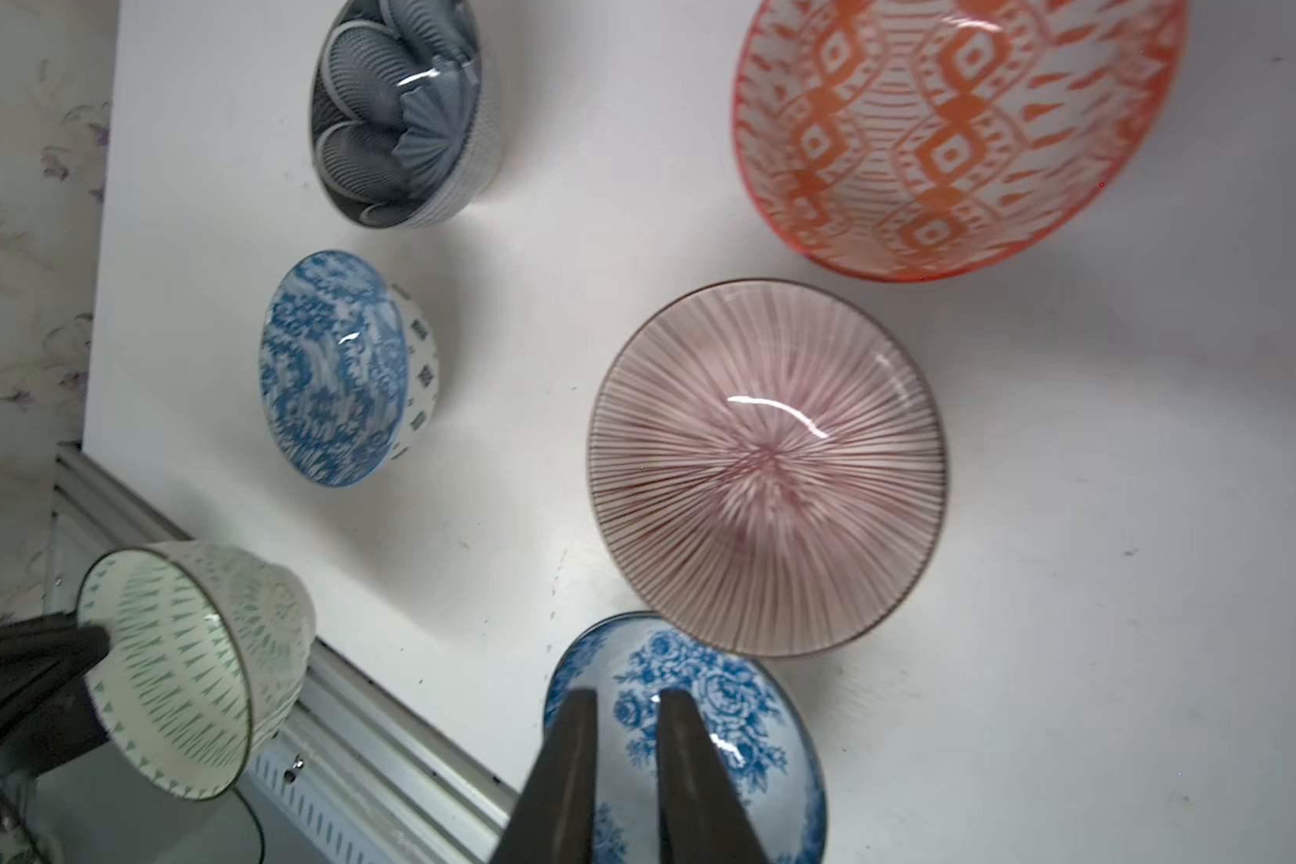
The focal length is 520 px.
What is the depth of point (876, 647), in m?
0.22
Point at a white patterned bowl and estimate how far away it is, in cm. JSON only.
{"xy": [169, 725], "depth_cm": 26.0}
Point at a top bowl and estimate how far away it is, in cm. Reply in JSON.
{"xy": [950, 95], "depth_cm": 19.3}
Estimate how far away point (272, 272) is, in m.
0.37
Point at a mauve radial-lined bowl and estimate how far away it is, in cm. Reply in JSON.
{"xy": [769, 456], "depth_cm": 22.1}
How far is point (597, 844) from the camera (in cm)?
22.2
